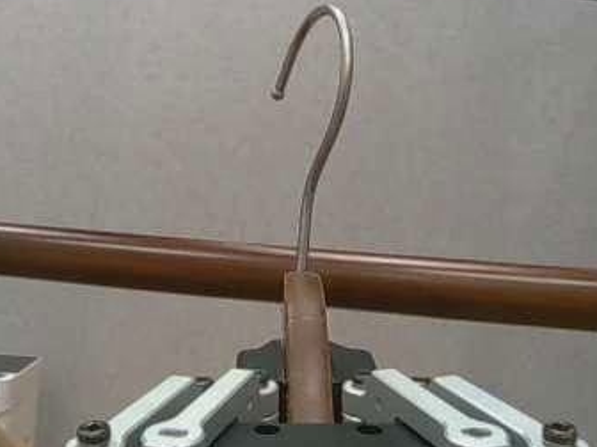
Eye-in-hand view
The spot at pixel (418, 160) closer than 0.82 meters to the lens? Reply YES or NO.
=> NO
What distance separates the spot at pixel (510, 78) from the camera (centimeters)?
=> About 199.8 centimeters
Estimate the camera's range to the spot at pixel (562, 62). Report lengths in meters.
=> About 2.008 meters
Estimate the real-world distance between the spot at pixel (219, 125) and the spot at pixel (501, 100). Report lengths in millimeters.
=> About 804 millimeters
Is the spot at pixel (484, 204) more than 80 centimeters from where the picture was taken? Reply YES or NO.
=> YES
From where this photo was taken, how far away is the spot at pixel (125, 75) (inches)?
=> About 75.0 inches
